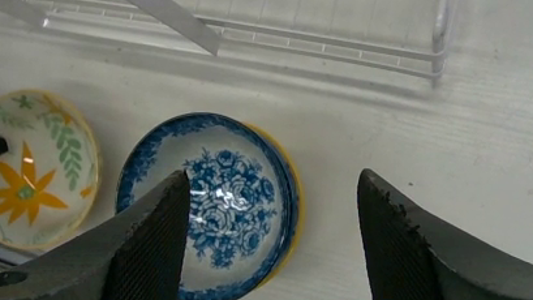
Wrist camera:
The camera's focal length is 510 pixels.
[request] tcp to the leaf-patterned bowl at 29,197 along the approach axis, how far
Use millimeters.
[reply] 130 millimetres
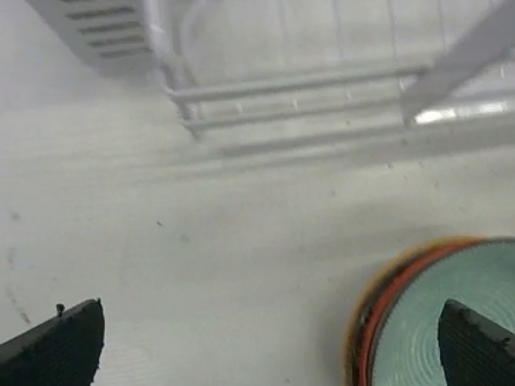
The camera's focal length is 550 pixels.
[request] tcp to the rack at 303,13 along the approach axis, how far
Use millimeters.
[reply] 225 millimetres
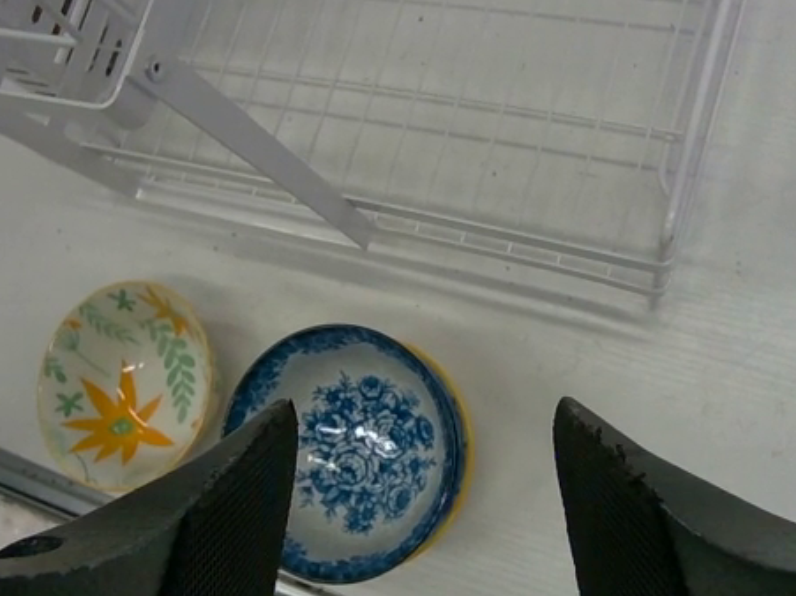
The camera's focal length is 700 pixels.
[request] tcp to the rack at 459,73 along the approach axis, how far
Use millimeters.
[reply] 313 millimetres
